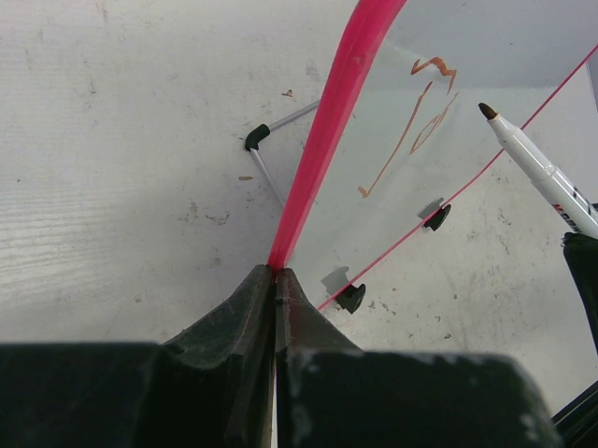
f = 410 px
Is the marker positioned less than 0.08 meters from the arm's fingertips? (Y/N)
N
